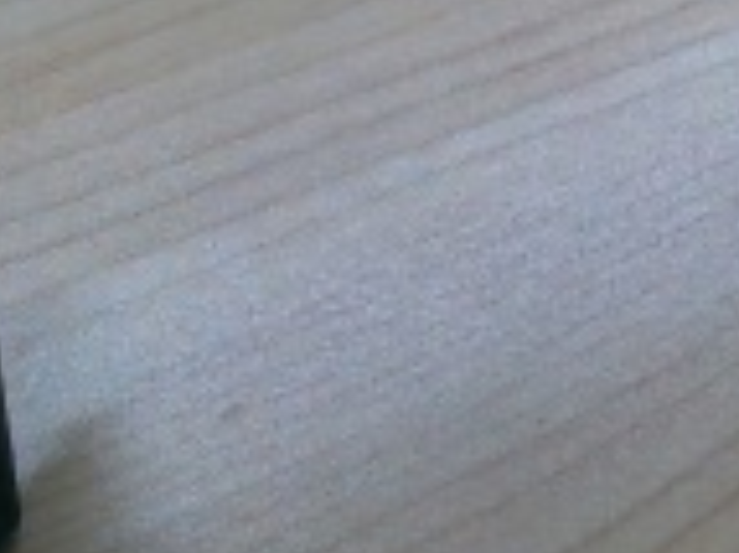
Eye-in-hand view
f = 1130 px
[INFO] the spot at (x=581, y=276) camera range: 11 cm
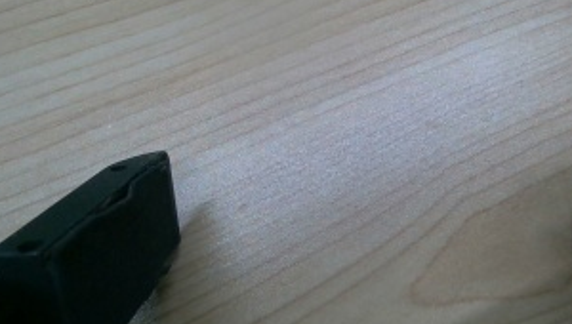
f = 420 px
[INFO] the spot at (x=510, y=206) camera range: 10 cm
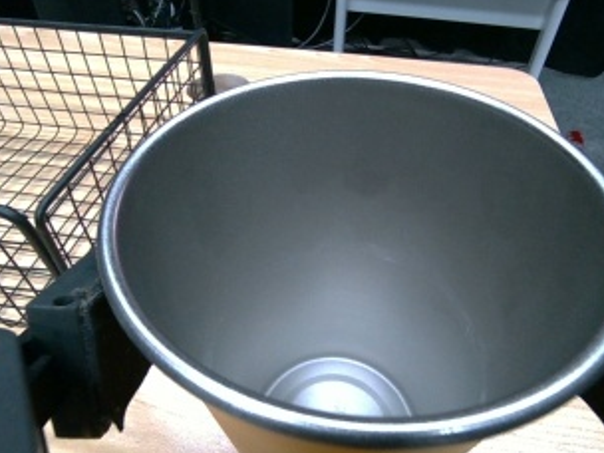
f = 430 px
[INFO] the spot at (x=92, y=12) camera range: 141 cm
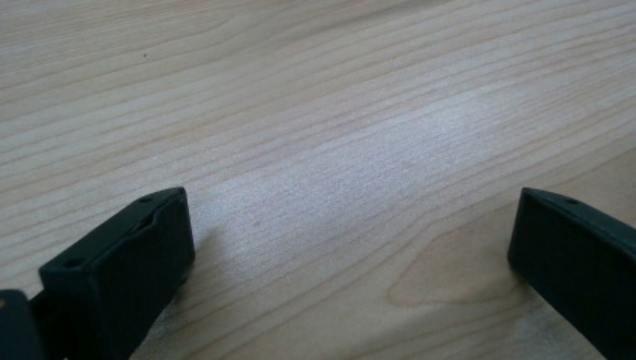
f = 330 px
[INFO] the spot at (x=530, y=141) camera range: 12 cm
